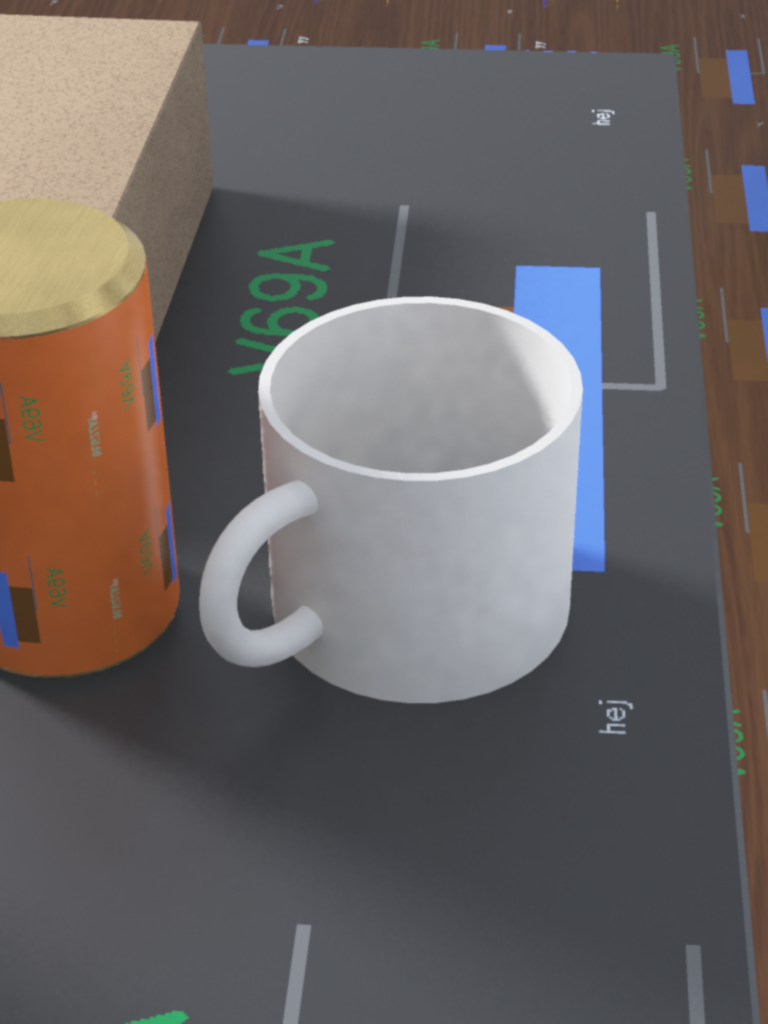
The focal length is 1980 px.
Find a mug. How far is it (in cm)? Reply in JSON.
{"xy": [406, 543], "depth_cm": 51.6}
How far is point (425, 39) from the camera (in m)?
2.902
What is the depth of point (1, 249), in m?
0.511
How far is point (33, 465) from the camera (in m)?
0.510
